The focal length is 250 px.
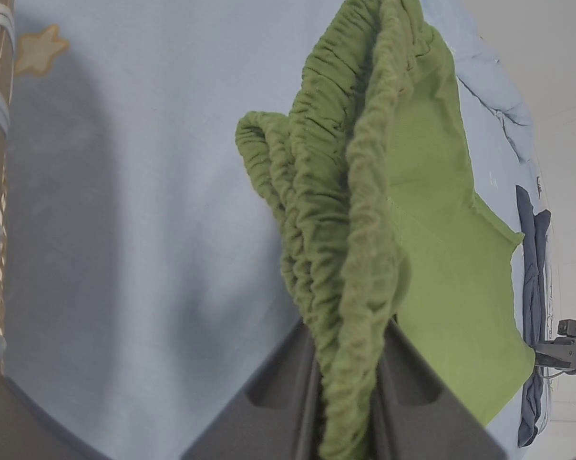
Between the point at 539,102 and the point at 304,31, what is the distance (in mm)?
1495

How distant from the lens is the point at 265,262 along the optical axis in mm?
142

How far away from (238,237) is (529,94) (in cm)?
165.9

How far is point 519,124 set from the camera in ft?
1.727

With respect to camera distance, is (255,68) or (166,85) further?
(255,68)

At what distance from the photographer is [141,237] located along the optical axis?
11.3 cm

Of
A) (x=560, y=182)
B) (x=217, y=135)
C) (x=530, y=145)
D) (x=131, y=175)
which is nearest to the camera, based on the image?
(x=131, y=175)

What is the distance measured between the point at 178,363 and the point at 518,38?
178.8cm

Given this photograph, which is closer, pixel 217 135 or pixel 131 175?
pixel 131 175

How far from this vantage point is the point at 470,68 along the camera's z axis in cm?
37.2

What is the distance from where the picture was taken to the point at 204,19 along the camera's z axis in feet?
0.438

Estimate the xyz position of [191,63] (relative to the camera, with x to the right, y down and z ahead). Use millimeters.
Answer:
(-64, -99, 129)

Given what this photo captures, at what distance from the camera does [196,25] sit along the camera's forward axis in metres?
0.131

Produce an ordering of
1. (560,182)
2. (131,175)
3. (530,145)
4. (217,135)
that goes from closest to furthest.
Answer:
(131,175) < (217,135) < (530,145) < (560,182)

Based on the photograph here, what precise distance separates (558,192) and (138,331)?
1346 millimetres

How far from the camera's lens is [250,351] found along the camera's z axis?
0.429 feet

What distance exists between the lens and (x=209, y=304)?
0.409 feet

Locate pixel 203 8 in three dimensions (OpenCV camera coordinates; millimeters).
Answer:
(-71, -154, 133)

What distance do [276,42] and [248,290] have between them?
7.12 inches

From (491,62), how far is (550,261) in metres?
0.805

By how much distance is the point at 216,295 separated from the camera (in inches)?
4.99

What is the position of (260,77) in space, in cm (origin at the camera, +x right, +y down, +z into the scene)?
(-2.3, -10.3, 15.2)
